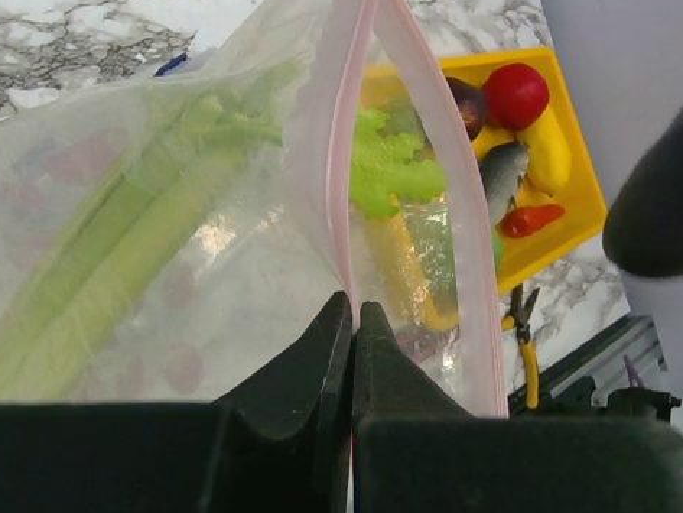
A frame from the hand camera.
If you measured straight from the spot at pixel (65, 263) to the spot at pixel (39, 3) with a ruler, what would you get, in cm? ~20.3cm
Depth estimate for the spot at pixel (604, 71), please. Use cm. 81.5cm.
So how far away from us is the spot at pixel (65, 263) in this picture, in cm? 33.8cm or so.
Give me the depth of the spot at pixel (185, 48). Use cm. The camera is 46.9cm from the spot at pixel (185, 48).
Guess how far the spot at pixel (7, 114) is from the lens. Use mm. Estimated at 384mm.
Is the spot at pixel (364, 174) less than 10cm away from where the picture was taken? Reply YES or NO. NO
